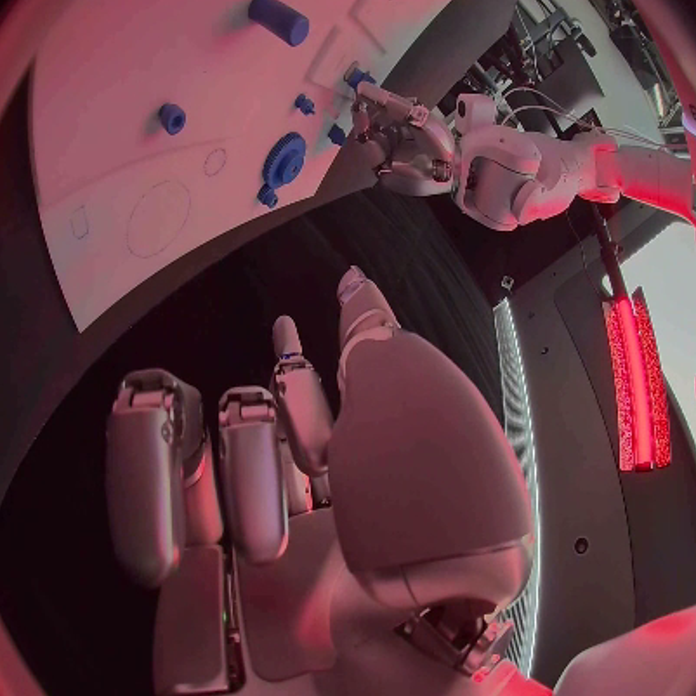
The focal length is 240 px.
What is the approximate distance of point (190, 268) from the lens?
0.811 ft

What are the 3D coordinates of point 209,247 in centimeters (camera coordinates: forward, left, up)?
(25.9, 17.6, 10.5)

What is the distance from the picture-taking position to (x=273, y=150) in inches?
8.59

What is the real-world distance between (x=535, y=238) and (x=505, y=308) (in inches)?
34.32

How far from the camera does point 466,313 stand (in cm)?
186.2

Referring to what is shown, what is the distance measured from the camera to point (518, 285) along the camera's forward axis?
243.3cm

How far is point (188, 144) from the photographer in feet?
0.417

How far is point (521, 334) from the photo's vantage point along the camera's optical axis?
202.1 cm

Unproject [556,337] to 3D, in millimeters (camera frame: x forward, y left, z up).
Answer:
(1616, -1878, 112)

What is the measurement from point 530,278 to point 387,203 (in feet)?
7.038

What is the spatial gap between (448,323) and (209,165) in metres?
1.547

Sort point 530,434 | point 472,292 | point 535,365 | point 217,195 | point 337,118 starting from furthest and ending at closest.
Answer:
point 472,292
point 535,365
point 530,434
point 337,118
point 217,195

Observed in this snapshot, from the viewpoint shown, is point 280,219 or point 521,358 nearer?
point 280,219

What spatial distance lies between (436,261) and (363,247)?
40.55 inches

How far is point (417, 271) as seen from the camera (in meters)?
1.473

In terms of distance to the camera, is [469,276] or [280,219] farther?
[469,276]

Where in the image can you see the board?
(148, 110)

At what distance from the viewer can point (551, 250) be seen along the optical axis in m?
2.262
